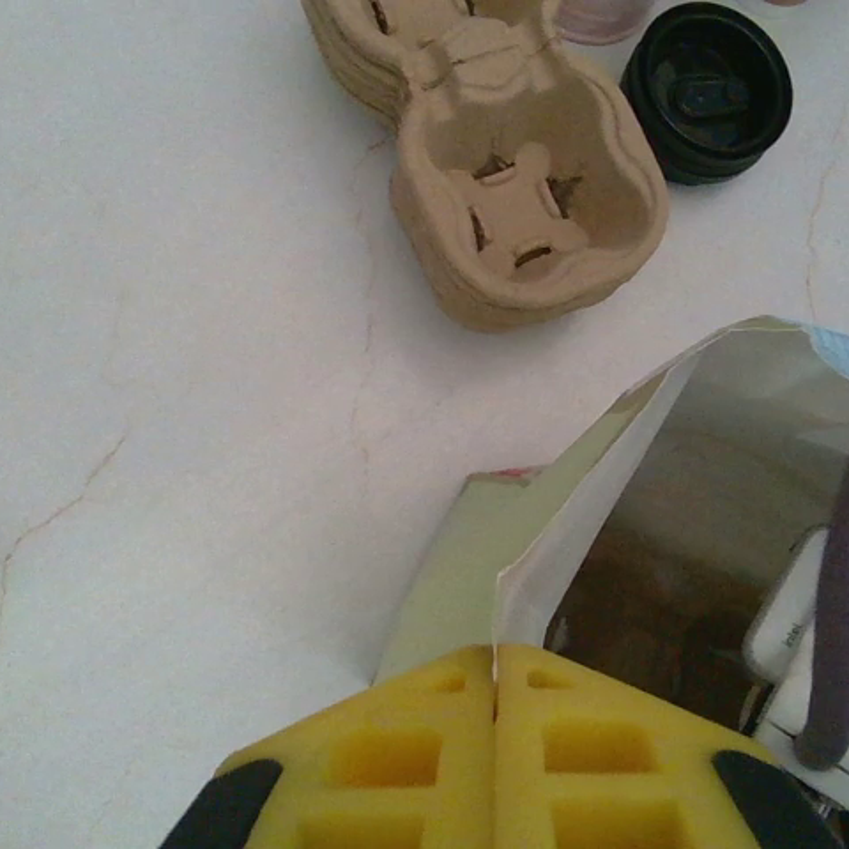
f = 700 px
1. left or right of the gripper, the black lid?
Right
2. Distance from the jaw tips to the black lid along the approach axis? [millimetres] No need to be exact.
Approximately 357 mm
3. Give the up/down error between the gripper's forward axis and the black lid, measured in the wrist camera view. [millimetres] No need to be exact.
Up 78 mm
